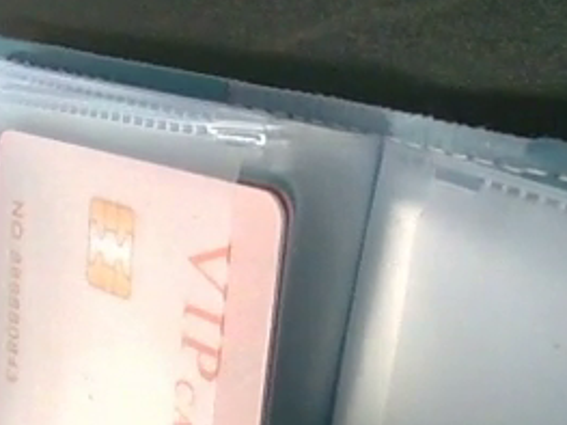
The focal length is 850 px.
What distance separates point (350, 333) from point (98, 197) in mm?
36

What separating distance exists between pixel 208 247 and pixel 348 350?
20mm

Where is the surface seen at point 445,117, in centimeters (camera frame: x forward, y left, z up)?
(9.3, -1.7, 1.0)

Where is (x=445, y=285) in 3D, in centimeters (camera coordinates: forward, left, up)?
(8.9, -1.7, -0.8)

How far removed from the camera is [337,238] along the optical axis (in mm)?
93

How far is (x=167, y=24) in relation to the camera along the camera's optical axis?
0.389ft

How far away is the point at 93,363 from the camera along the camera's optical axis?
107mm

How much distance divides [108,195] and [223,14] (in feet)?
0.094

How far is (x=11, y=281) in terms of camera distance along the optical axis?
11.8 cm

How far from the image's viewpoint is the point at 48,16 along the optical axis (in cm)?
13.5

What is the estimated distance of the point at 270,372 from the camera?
0.090m

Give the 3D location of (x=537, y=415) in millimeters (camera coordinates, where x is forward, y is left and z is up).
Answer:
(83, -25, -20)

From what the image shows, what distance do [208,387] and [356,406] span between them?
1.7 centimetres

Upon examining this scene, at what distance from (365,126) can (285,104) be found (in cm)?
1.3

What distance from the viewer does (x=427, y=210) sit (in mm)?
90

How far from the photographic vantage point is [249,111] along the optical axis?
0.309ft

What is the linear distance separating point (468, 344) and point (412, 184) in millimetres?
18

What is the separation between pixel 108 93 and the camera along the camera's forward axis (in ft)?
0.352
